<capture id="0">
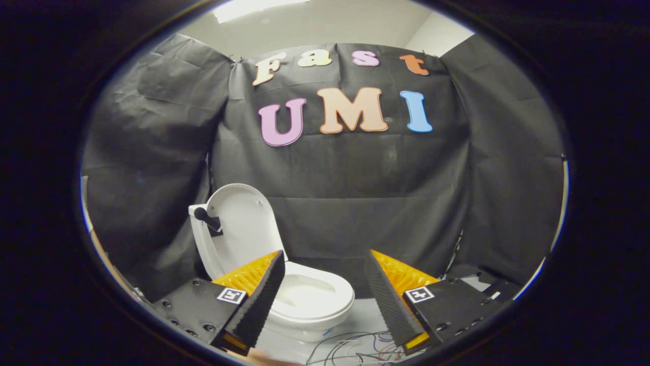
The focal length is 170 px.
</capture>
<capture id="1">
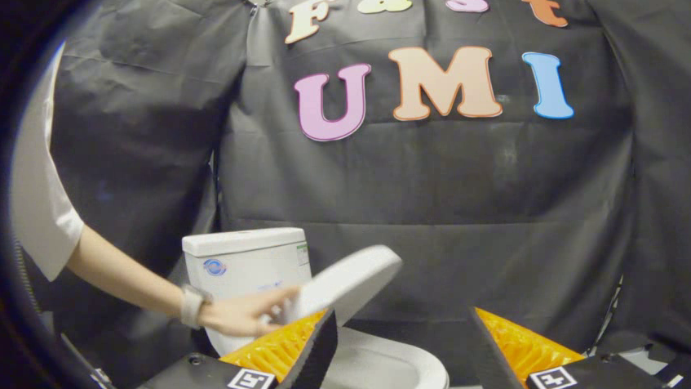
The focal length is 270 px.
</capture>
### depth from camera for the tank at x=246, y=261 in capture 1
0.545 m

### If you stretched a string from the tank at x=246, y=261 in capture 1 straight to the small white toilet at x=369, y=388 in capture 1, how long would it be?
0.415 m

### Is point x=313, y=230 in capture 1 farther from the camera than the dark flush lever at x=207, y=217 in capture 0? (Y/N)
Y

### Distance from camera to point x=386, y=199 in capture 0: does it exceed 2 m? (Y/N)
N

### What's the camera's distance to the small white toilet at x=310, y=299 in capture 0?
0.448 m

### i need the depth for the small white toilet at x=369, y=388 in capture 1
0.434 m

